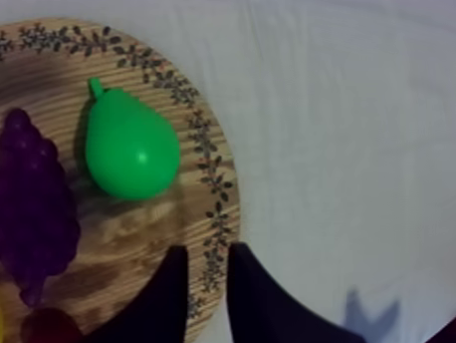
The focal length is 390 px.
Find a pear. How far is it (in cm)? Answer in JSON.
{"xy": [129, 152], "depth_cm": 26.7}
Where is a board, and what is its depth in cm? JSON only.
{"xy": [212, 186], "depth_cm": 35.0}
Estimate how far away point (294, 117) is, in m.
0.40
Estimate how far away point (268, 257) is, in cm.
38.7
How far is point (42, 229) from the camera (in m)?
0.25
